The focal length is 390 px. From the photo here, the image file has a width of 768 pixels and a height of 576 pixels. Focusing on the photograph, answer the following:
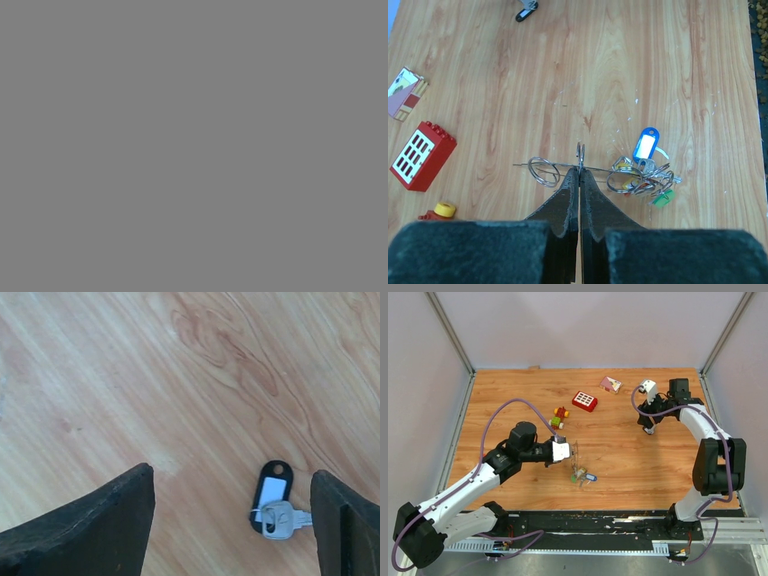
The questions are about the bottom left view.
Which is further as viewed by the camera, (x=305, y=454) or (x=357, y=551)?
(x=305, y=454)

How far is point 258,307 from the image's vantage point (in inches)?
9.33

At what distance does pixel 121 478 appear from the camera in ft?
0.44

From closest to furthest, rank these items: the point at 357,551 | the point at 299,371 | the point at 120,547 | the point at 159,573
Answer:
the point at 357,551 < the point at 120,547 < the point at 299,371 < the point at 159,573

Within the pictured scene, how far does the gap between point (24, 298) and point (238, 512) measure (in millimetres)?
188

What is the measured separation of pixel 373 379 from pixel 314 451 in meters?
0.06

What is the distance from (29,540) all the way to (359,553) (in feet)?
0.23

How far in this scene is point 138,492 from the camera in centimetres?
13.3

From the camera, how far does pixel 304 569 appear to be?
24.6 cm

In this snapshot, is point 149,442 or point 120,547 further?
point 149,442

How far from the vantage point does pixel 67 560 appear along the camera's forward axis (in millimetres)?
84

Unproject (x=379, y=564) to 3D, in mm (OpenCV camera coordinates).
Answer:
(36, 25, 69)

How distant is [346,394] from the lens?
0.23 metres

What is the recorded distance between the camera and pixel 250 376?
241 mm

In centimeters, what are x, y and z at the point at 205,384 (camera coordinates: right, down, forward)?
(1.0, -3.1, 24.5)

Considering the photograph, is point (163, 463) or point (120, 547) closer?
point (120, 547)

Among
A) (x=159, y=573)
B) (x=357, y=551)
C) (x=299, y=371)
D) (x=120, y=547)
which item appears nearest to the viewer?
(x=357, y=551)

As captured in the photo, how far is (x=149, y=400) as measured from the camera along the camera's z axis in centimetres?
24.9

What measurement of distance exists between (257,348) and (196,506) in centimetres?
10.8

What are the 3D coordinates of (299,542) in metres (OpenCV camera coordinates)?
(0.071, 0.071, 0.245)

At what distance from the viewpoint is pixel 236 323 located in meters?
0.24

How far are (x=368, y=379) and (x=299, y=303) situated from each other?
0.06 m
